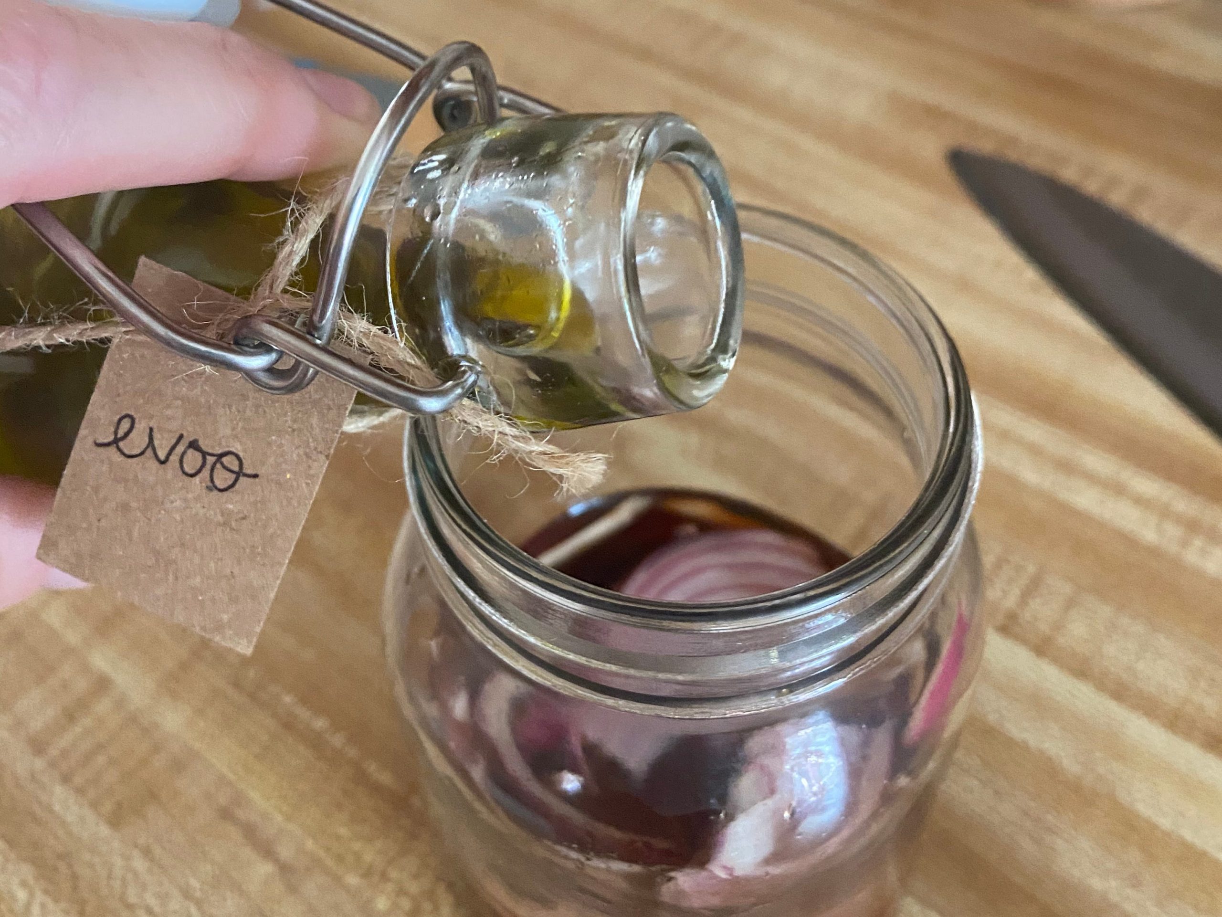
<question>Does the jar rim stretch wider than 10 centimetres? Answer yes or no.</question>
<answer>No</answer>
<question>In the real world, how wide is the kraft paper tag (cm)? No need to be exact. Say it as you would aloud.</question>
<answer>Three centimetres</answer>
